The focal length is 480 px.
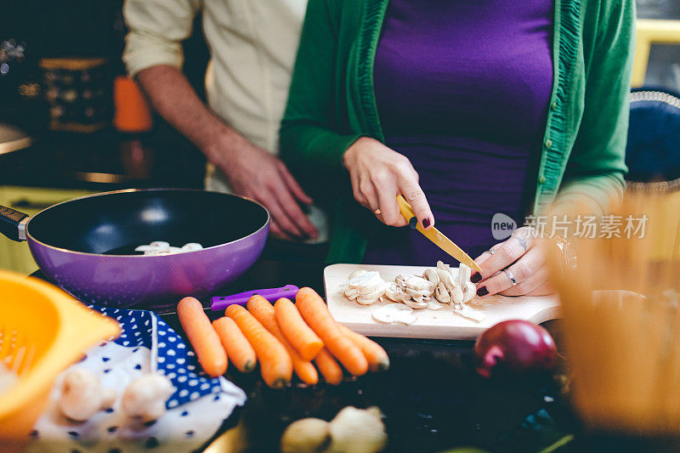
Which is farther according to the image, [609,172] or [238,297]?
[609,172]

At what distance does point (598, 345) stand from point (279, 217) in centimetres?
91

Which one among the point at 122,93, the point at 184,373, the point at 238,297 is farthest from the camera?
the point at 122,93

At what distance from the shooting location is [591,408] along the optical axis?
0.51 m

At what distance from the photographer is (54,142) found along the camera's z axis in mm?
2094

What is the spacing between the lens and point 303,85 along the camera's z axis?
1213 millimetres

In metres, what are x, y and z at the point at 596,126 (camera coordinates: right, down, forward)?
(0.59, -0.23, 1.12)

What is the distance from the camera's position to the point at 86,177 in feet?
5.69

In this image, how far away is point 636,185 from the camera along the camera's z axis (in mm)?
1313

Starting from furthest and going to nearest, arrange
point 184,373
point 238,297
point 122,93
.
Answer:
point 122,93, point 238,297, point 184,373

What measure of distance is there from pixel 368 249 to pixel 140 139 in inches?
56.8

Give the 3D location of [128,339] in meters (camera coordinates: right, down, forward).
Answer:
(-0.30, 0.16, 0.69)

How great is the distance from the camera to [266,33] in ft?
4.21

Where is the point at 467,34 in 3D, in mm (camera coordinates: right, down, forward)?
(280, -423, 1066)

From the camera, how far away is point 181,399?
1.87 feet

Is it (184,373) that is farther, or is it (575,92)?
(575,92)

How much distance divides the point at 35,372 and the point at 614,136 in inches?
45.9

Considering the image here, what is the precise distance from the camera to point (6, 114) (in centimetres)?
230

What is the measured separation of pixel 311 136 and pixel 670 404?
0.90 metres

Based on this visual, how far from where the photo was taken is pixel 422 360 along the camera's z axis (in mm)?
703

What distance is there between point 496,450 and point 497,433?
0.03 meters

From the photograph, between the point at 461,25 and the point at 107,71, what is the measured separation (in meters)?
1.76

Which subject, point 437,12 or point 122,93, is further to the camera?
point 122,93
